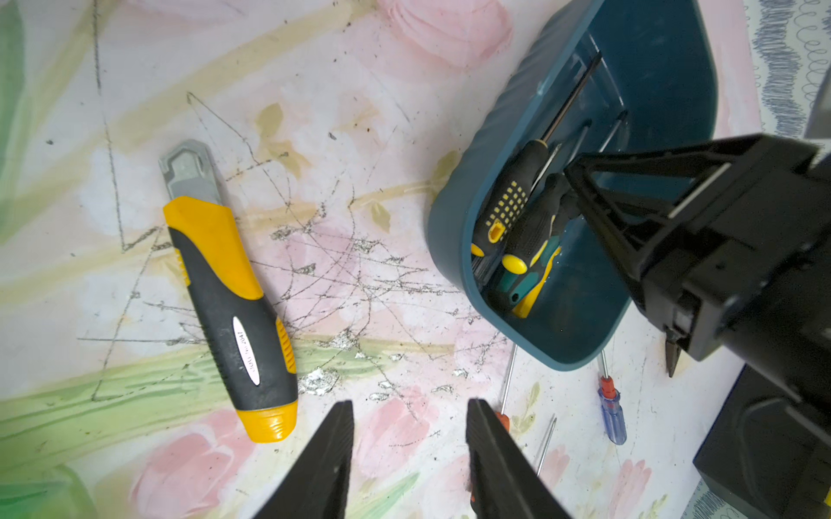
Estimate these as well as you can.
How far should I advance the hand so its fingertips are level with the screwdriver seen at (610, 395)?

That'd be 165 millimetres.

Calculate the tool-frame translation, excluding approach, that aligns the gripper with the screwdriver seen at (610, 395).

Aligning the claw with the screwdriver seen at (610, 395) in the end effector's frame takes 228 millimetres to the right and 197 millimetres down.

